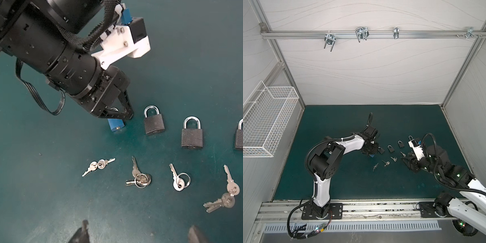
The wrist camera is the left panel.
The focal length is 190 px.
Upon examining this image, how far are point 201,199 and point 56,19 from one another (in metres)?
0.263

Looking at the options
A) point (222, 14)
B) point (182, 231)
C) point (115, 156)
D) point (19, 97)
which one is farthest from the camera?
point (19, 97)

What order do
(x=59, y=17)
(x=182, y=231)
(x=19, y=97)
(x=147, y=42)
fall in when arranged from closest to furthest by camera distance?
(x=59, y=17) → (x=182, y=231) → (x=147, y=42) → (x=19, y=97)

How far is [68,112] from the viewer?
39.3cm

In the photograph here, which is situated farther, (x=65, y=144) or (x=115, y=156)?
(x=65, y=144)

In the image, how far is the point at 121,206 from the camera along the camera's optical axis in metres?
0.277

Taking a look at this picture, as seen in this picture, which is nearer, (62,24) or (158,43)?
(62,24)

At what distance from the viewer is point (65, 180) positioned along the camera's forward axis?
325 millimetres

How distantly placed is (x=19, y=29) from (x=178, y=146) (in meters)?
0.244

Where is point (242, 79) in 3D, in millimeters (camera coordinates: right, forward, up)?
(210, 314, 67)

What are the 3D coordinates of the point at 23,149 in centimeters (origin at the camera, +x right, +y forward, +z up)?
(-18.6, 38.3, -5.1)

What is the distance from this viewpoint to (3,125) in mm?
431

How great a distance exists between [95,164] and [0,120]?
259 mm

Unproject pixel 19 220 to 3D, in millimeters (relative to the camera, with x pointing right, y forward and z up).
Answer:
(-161, 315, -151)

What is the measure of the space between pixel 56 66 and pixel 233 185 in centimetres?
26.4

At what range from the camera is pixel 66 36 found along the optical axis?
21.5 centimetres

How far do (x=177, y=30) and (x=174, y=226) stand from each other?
1.197 feet

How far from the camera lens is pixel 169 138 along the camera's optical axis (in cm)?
30.3

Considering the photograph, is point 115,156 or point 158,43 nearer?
point 115,156

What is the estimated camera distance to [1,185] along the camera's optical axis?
0.358 metres

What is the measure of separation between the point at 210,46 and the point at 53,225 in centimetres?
40.9

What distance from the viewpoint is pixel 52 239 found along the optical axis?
11.23 inches

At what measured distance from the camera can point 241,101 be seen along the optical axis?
296 millimetres
